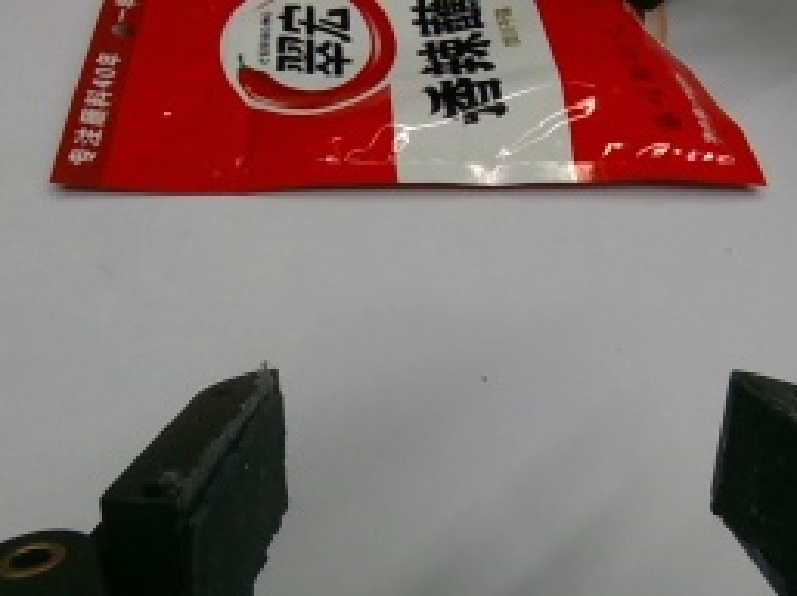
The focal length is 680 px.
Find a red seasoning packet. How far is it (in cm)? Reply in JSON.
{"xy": [243, 94], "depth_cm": 22.8}
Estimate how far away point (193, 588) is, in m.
0.068
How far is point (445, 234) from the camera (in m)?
0.204
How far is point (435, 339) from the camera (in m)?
0.181
